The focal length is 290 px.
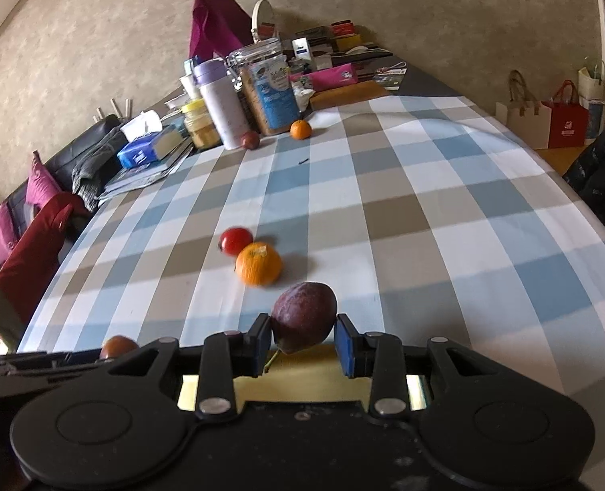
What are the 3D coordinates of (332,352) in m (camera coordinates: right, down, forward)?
(0.021, 0.074, 0.198)

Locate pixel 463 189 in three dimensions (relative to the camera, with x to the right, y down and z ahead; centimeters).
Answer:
(18.4, -6.5, 30.3)

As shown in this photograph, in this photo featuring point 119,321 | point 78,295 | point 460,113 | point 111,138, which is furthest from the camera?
point 111,138

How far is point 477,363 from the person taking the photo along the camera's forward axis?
69mm

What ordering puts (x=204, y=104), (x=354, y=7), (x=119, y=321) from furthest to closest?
(x=354, y=7), (x=204, y=104), (x=119, y=321)

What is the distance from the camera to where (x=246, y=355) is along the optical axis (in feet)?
0.304

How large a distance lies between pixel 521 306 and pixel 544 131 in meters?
1.957

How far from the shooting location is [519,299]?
0.632ft

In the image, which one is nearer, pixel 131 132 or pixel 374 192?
pixel 374 192

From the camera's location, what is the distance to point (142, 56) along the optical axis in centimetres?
133.1

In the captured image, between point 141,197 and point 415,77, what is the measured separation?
72.9 centimetres

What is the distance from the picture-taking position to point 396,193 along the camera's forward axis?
33.0 cm

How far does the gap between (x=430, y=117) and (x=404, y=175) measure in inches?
7.77

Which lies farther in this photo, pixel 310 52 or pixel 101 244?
pixel 310 52

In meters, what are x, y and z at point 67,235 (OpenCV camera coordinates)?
(-0.590, -0.027, 0.577)

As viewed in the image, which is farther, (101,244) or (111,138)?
(111,138)

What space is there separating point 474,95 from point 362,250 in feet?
5.693

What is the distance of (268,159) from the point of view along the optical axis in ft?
1.602

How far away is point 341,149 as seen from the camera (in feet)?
1.459

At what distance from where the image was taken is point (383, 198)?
331mm

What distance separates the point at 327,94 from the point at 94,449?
712mm

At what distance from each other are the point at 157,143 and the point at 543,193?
74.1 centimetres

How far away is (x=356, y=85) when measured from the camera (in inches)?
25.08
